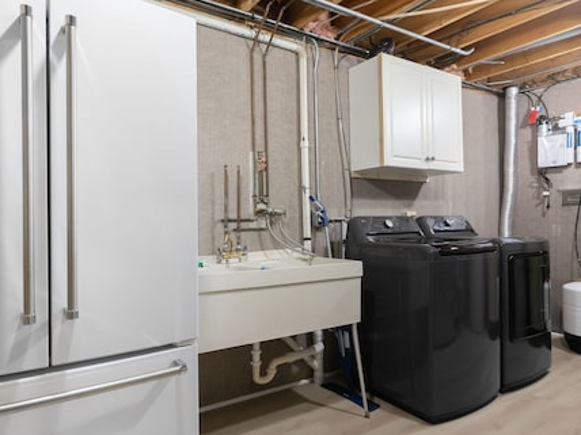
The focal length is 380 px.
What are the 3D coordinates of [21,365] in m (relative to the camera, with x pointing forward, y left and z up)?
(0.91, 0.70, -0.38)

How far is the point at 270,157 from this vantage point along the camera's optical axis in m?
2.45

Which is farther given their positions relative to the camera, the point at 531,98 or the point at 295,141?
the point at 531,98

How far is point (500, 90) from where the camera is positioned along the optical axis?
4.12m

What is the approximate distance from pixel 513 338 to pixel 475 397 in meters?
0.54

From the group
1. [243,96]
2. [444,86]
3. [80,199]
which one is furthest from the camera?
[444,86]

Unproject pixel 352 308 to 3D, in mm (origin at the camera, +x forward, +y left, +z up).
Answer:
(2120, -318, -488)

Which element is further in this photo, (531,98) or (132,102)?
(531,98)

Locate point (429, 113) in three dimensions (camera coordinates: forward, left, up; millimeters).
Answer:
(2903, -966, 743)

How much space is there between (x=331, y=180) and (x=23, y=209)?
212 centimetres

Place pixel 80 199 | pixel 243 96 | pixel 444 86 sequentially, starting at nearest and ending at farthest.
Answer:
pixel 80 199
pixel 243 96
pixel 444 86

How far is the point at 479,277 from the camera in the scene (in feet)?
7.46

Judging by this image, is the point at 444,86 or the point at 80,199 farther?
the point at 444,86

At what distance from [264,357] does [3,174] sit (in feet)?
6.19

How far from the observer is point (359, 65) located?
2.80m

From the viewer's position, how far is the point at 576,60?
346cm

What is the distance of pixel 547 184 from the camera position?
394 cm

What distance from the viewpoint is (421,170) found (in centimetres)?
292

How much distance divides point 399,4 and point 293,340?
2.17 m

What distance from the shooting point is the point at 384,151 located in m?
2.63

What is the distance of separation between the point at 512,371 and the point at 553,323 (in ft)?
5.70

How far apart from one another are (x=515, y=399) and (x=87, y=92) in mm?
2794

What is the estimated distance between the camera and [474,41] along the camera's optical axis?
121 inches
